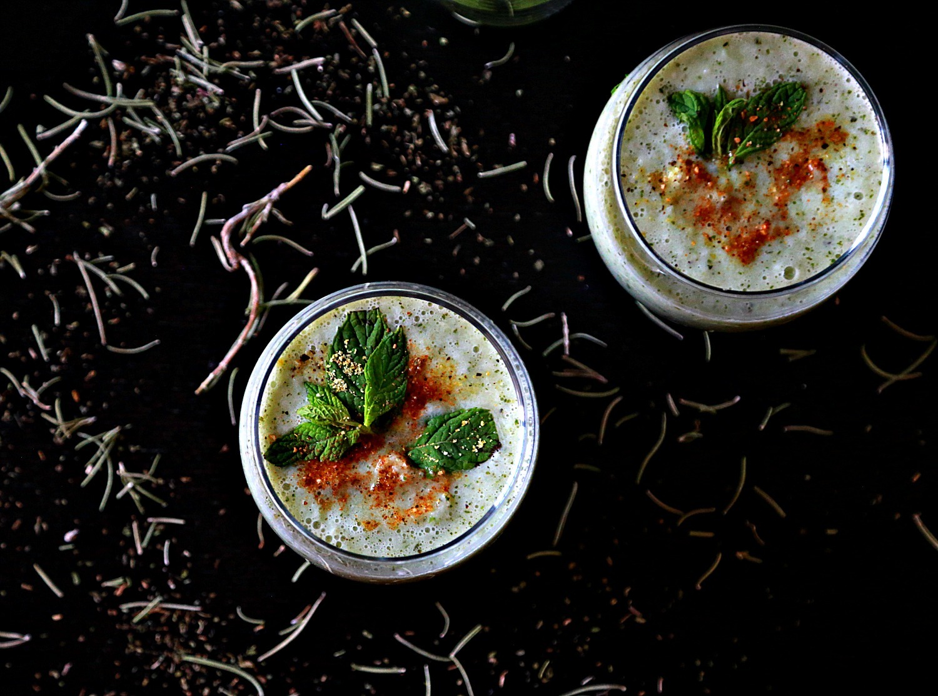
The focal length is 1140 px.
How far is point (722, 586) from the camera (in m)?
0.332
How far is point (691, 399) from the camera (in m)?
0.331
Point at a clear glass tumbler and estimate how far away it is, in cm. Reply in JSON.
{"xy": [654, 236], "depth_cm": 29.8}
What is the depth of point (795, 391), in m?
0.331
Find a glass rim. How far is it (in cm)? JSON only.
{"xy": [519, 388], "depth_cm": 30.5}
